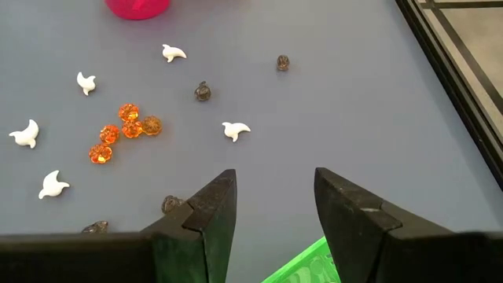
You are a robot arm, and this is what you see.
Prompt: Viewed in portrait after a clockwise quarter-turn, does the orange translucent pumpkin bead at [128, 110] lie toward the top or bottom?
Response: top

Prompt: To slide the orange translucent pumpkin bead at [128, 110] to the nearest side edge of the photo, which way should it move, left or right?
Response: left

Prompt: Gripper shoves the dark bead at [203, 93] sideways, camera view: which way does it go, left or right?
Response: left

